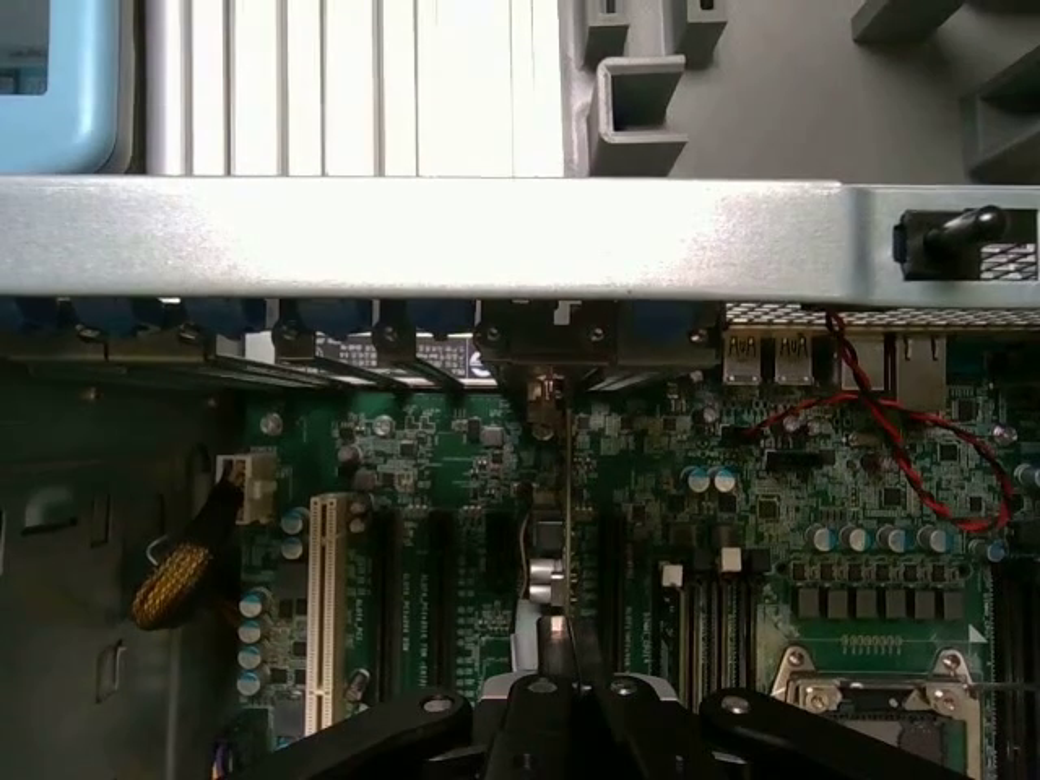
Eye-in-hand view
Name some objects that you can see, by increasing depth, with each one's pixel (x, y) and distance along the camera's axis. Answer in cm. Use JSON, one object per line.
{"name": "green motherboard", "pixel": [704, 558], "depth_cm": 21.5}
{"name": "light blue plastic bin", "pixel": [80, 122], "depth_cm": 21.9}
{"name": "gray plastic tray", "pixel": [787, 90], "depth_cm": 25.3}

